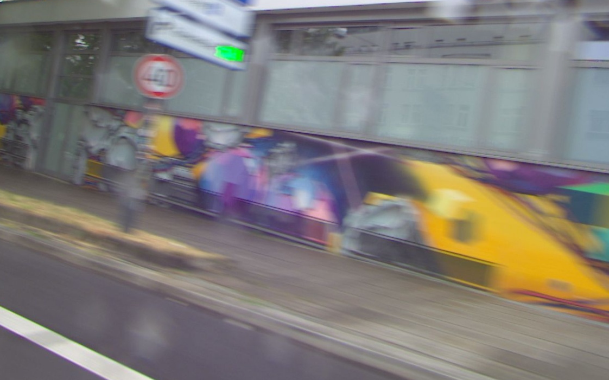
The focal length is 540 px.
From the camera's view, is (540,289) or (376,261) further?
(376,261)

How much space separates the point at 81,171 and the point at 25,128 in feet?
14.0

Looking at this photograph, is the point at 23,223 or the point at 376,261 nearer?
the point at 23,223

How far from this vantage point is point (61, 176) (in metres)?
17.3

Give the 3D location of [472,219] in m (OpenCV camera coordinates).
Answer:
(2.81, 0.46, 9.34)

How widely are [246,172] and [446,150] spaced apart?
182 inches

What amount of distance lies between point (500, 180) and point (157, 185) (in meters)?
8.90

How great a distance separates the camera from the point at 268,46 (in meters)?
12.4

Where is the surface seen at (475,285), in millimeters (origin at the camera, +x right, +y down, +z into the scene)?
(2802, 1513, 9167)

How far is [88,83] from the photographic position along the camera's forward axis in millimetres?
19102

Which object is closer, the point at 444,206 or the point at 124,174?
the point at 444,206

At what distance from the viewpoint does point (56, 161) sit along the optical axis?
17.7 m

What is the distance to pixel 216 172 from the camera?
12865 millimetres

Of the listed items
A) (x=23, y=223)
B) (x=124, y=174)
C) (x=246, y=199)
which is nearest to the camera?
(x=23, y=223)

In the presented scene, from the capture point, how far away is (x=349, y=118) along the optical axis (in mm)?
11168

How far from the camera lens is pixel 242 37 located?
27.0 feet

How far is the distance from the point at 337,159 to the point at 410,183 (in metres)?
1.65

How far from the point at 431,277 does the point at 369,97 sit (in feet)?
11.8

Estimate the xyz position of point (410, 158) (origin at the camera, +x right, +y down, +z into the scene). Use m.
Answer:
(1.93, -0.57, 10.01)

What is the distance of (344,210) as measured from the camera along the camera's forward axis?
10.7 meters

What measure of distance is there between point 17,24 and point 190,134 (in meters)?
10.9

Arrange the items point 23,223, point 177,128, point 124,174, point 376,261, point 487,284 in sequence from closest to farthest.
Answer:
point 23,223 → point 487,284 → point 376,261 → point 177,128 → point 124,174

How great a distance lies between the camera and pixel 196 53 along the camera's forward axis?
24.8 ft
